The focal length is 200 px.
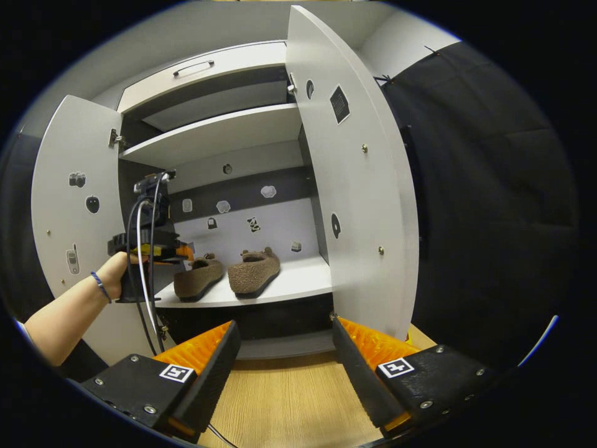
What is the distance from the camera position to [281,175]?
0.732 metres

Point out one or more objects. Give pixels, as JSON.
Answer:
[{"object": "drawer", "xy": [193, 65]}]

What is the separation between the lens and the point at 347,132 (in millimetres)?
198

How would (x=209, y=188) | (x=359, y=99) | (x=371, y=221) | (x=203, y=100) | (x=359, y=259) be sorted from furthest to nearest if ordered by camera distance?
(x=209, y=188) → (x=203, y=100) → (x=359, y=259) → (x=371, y=221) → (x=359, y=99)

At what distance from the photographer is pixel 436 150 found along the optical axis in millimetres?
792

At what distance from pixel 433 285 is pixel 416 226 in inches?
43.60

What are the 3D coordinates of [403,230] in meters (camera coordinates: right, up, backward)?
(0.084, -0.005, -0.144)

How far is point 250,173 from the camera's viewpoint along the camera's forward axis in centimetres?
71.1

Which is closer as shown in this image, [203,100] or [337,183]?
[337,183]

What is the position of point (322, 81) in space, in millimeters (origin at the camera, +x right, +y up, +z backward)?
(38, 221, -205)

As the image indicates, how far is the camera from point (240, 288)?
0.417 m

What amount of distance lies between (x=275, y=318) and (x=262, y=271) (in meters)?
0.290

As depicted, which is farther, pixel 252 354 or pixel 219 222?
pixel 219 222

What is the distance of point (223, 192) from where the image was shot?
0.700 meters

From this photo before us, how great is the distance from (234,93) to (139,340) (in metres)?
0.846

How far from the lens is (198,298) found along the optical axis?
1.395 ft

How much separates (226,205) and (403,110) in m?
1.152

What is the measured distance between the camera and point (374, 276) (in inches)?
8.24
